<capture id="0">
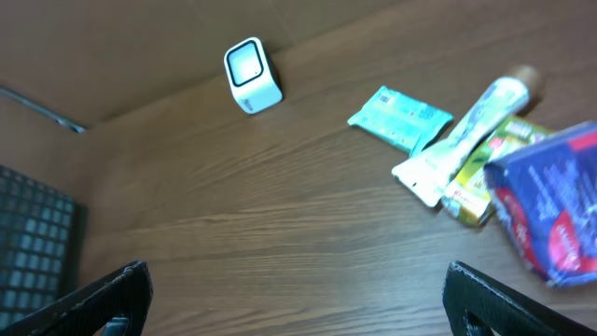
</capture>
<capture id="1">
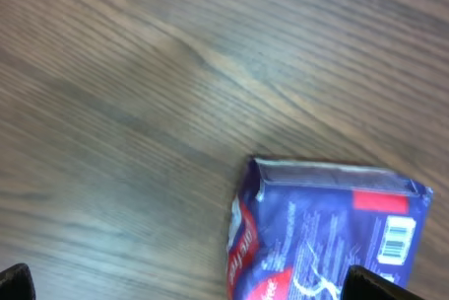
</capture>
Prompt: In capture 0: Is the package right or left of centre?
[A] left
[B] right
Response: B

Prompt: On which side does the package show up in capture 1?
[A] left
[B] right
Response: B

